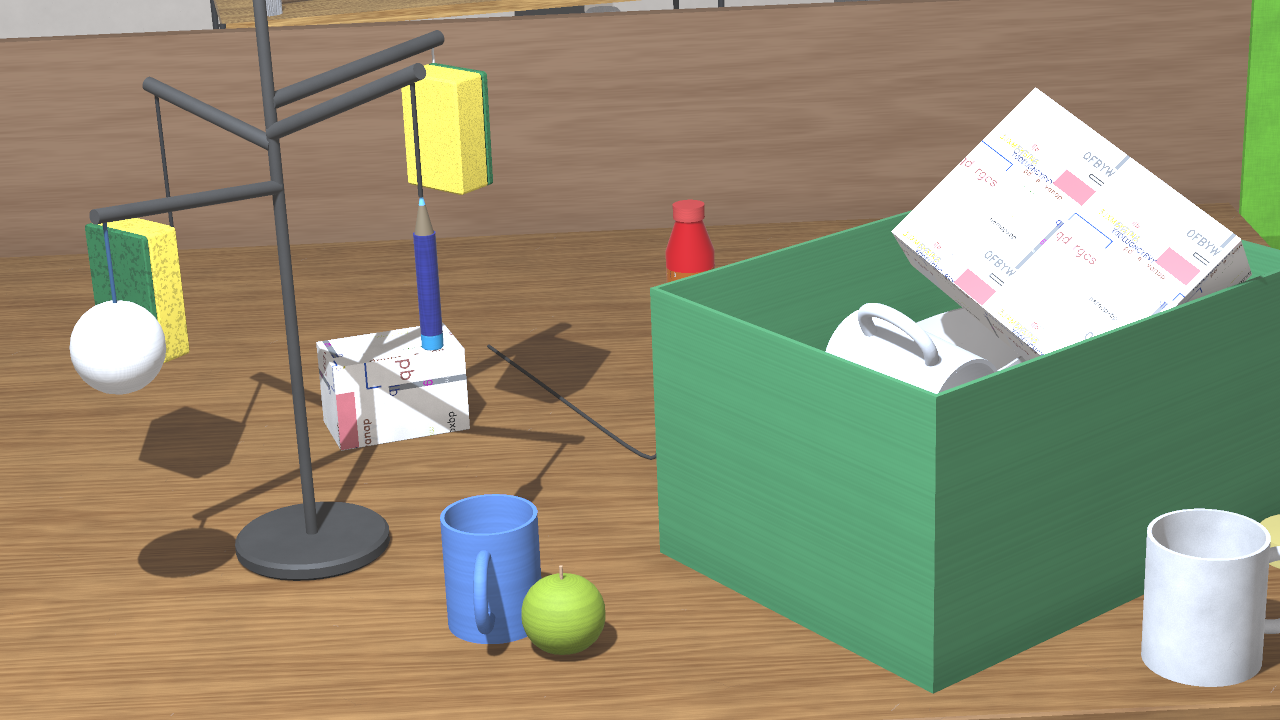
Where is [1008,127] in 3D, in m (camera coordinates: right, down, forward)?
(0.284, -0.179, 1.728)

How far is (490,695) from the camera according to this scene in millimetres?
1564

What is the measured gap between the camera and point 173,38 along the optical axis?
2449mm

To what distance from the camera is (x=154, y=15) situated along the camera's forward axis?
4.88 meters

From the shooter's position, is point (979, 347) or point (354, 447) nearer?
point (979, 347)

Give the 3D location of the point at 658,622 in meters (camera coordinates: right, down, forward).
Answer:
(0.014, 0.193, 1.656)

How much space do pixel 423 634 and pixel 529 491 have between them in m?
0.26

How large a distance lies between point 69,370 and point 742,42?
2.654ft

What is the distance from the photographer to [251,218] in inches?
99.42

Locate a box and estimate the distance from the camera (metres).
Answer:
(1063, 234), 1.673 metres

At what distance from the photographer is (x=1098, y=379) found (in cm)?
156.6

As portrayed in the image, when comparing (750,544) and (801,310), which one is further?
(801,310)

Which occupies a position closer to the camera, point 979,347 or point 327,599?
point 327,599

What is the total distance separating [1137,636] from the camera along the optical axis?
63.31 inches

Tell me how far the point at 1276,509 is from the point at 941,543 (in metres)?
0.38

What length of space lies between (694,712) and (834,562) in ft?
0.50

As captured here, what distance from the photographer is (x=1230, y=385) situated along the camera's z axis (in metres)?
1.67

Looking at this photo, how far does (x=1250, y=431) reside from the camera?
1698mm
